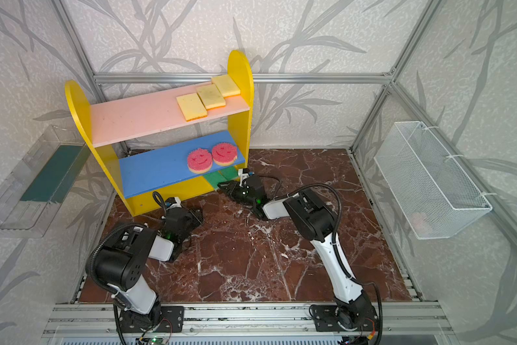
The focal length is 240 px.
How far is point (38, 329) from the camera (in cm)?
72.2
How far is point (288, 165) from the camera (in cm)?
117.7
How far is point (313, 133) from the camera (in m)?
1.226
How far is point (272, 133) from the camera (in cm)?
122.1
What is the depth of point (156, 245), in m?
0.604
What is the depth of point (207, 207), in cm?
101.8
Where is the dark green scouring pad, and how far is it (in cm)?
(51, 190), 61.1 cm
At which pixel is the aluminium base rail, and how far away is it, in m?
(288, 319), 0.766 m
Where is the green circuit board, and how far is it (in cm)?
(140, 343), 72.0 cm
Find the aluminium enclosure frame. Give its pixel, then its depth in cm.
(374, 76), 96.9 cm
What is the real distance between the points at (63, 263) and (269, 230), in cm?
74.7
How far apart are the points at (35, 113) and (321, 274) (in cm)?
105.5
